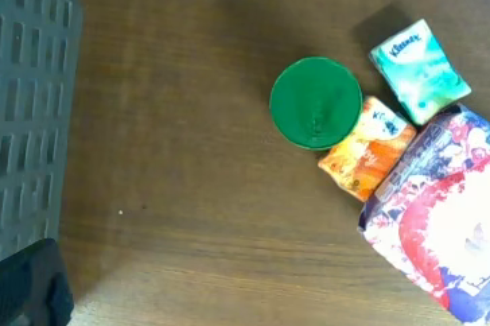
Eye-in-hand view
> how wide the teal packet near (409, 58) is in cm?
Close to 5.0 centimetres.
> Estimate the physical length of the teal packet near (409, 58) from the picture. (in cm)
I make the teal packet near (409, 58) about 7.1 centimetres.
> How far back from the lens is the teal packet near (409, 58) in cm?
Close to 36.1 centimetres.
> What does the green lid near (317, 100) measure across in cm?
Close to 6.4 centimetres.
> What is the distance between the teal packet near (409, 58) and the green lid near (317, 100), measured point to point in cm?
It's about 10.2 centimetres.
